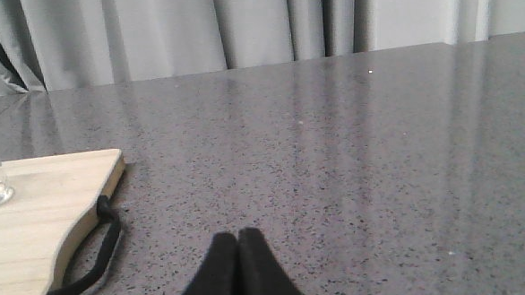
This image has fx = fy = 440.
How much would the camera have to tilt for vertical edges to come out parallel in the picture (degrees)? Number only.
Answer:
24
